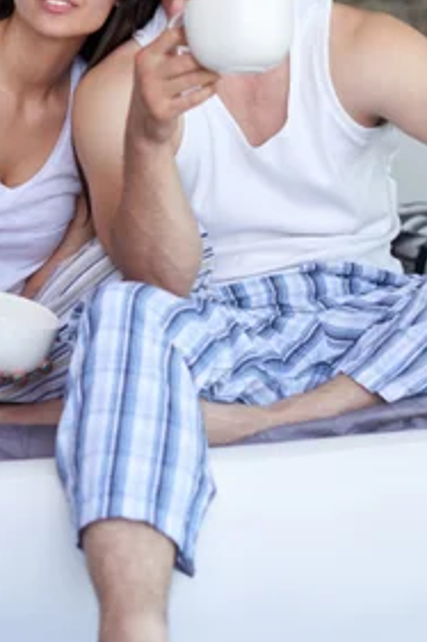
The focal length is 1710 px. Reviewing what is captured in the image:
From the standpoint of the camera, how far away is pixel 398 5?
15.0 ft

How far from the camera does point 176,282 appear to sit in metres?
2.15

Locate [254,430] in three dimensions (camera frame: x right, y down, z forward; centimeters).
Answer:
(5, 13, 198)

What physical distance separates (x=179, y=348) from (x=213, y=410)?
18cm

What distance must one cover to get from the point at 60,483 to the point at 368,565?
322 mm

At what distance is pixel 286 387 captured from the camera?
209 cm

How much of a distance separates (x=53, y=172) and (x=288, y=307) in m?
0.54

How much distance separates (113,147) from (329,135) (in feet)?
0.96

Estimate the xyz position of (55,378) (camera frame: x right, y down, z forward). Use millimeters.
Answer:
(-213, 77, 2307)

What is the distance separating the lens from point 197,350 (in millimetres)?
1927

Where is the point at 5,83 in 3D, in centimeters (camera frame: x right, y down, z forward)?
(-31, -36, 257)

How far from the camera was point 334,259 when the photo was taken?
2.27 metres

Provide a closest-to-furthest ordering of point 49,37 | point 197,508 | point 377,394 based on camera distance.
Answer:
point 197,508
point 377,394
point 49,37

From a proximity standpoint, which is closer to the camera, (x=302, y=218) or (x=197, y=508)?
(x=197, y=508)

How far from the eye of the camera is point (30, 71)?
2562 millimetres

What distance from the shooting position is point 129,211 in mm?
2083

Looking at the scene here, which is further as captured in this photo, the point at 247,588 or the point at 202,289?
the point at 202,289

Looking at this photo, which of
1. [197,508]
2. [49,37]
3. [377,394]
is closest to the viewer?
[197,508]

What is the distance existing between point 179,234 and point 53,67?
57 centimetres

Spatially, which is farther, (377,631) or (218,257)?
(218,257)

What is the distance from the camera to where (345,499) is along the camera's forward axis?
174 cm

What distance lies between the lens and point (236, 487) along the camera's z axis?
1716 millimetres

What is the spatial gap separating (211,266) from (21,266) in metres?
0.46
